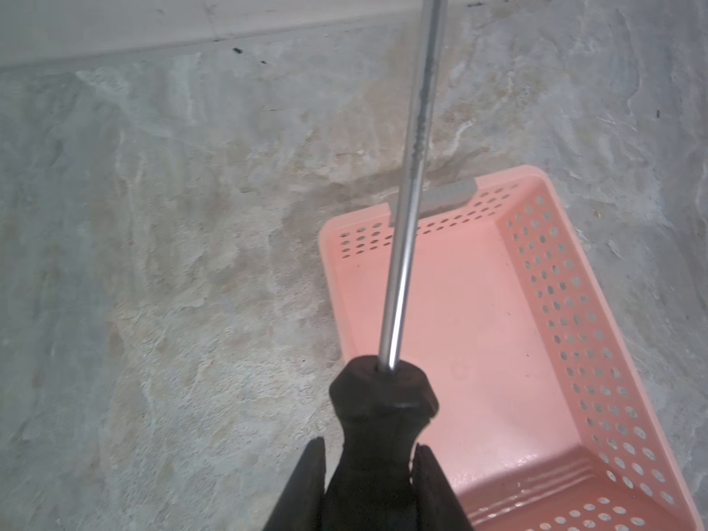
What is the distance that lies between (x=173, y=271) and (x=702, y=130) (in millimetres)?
658

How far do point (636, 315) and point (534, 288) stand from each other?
0.12 meters

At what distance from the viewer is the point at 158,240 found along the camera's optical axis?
0.33 m

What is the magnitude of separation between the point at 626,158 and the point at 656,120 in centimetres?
7.4

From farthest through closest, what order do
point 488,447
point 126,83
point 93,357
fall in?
point 126,83 → point 93,357 → point 488,447

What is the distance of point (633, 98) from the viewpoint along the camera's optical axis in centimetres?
37.8

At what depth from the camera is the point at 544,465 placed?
10.83 inches

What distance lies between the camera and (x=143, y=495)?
0.897ft

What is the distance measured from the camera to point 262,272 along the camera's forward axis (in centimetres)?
32.2

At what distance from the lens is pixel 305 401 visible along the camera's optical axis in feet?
0.96

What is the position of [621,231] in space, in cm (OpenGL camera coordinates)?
(31.1, 3.7, -33.4)

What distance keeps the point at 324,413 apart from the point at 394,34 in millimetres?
442

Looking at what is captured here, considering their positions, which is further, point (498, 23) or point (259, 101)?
point (498, 23)

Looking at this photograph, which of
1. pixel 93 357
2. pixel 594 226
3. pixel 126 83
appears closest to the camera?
pixel 93 357

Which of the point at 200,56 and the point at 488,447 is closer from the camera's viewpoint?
the point at 488,447

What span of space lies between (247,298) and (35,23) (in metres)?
0.37

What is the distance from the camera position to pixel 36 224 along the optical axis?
0.33 metres

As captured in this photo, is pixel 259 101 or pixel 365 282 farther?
pixel 259 101

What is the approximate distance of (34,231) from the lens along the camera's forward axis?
332mm

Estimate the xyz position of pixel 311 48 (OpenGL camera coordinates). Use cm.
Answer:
(-5.4, 26.1, -39.6)

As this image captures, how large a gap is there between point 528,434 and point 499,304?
121 mm

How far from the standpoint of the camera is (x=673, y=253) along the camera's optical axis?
0.33 m

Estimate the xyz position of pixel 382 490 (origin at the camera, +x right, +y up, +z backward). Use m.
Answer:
(0.007, -0.048, -0.067)
